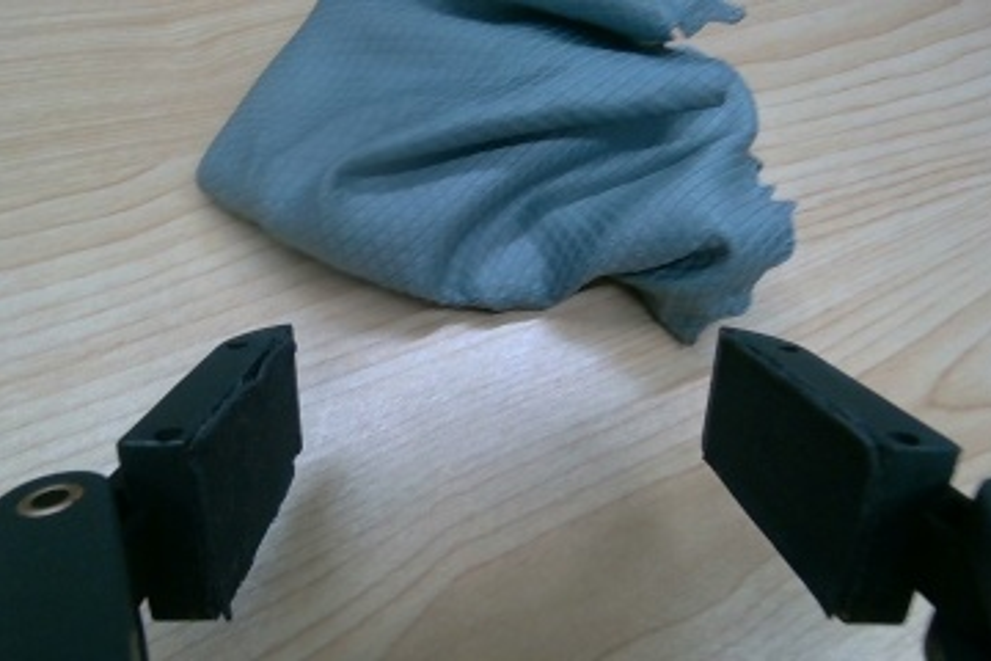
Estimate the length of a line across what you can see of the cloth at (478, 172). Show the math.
Real size ~ 13.6 cm
Endpoints: (199, 172), (758, 172)
Size in the image = 758 - 199 = 559 px
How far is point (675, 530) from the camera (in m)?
0.11
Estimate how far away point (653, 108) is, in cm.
13.2
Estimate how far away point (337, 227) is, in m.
0.12
